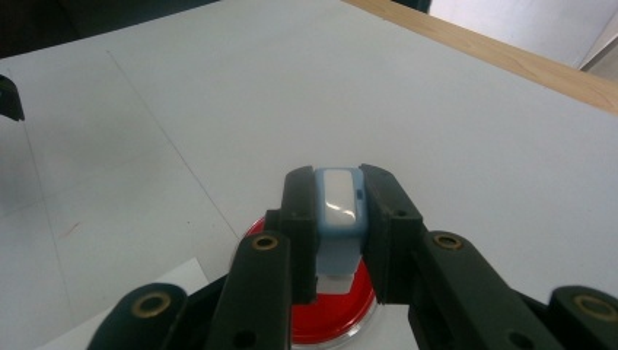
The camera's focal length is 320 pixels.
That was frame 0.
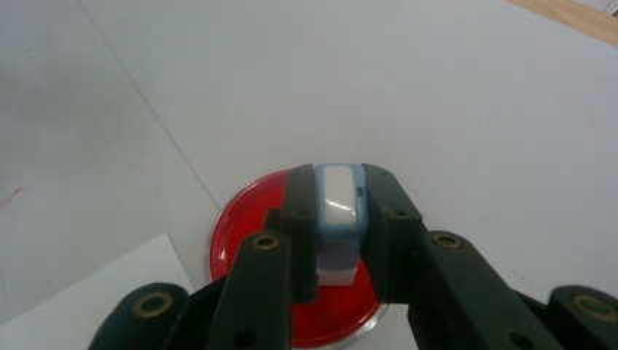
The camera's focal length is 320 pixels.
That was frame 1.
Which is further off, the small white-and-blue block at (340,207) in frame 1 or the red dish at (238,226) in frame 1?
red dish
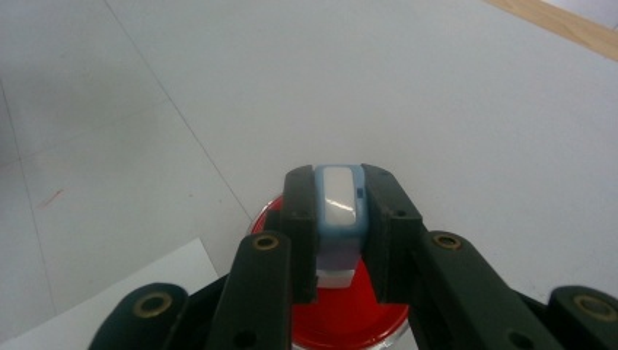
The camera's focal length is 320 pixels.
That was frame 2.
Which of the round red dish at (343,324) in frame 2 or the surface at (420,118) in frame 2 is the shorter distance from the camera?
round red dish at (343,324) in frame 2
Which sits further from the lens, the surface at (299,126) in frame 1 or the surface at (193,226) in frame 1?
surface at (299,126) in frame 1
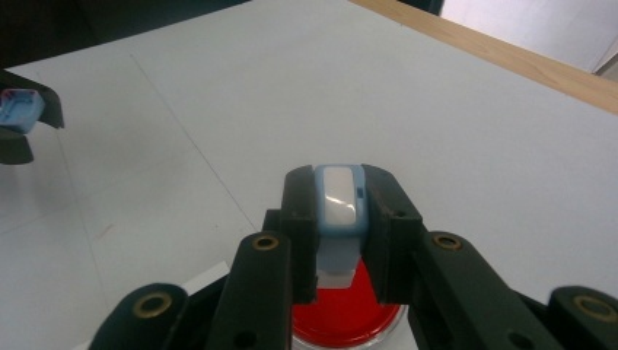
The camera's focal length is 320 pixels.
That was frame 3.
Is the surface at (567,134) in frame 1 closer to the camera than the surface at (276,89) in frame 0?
yep
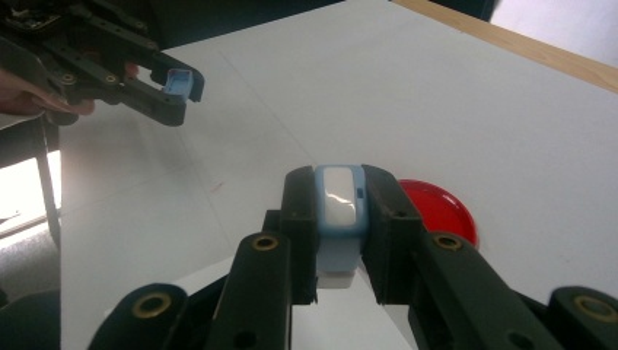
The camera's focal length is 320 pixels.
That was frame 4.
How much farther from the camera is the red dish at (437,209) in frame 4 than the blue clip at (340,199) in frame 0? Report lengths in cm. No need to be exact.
13
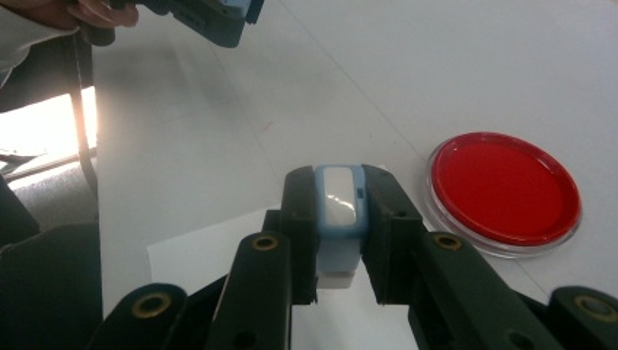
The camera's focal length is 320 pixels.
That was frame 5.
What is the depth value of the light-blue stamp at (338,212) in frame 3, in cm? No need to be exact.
8
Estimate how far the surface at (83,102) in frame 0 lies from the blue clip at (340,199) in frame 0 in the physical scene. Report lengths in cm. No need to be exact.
31
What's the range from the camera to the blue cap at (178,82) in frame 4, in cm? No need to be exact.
22
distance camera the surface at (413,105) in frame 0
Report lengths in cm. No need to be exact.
28
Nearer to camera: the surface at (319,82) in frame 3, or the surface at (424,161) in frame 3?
surface at (424,161) in frame 3
